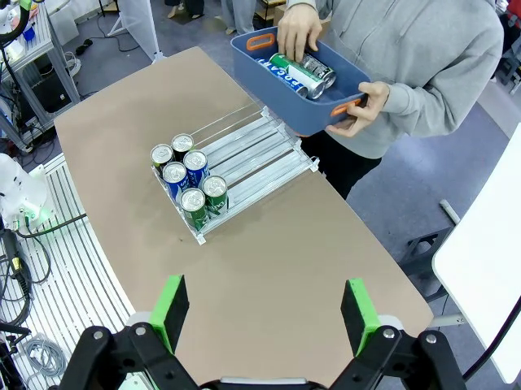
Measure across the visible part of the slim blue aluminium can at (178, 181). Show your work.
True size: about 4.4 cm
Opposite edges: (168, 186), (187, 178)
Size in the image = sqrt((187 - 168)^2 + (186 - 178)^2) = 21 px
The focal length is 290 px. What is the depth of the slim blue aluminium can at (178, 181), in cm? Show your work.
Depth = focal length * true size / size in the image = 290 * 4.4 / 21 = 60.8 cm
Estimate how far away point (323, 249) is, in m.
0.704
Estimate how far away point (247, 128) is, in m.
0.825
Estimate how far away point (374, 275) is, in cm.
68.7
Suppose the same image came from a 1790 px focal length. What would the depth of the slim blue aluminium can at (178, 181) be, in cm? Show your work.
Depth = focal length * true size / size in the image = 1790 * 4.4 / 21 = 375.0 cm
